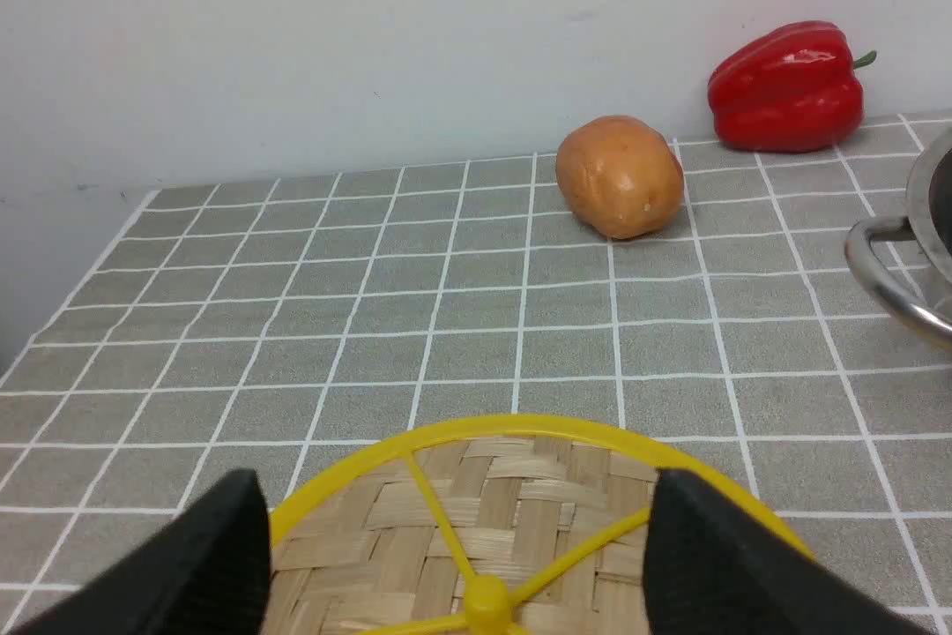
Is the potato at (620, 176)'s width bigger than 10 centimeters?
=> no
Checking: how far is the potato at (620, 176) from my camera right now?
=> It's roughly 445 millimeters from the lens.
